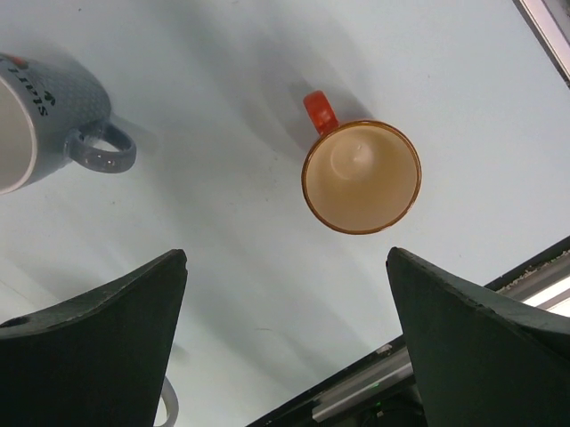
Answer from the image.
If the gripper's fingertips can go 6 centimetres, is the terracotta mug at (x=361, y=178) close enough to reach in a straight line? Write 1 for yes and 0 for no.
0
Can you tell me whether the peach mug handle is more than 17 centimetres from the gripper's fingertips in a straight line? Write 1 for yes and 0 for no.
0
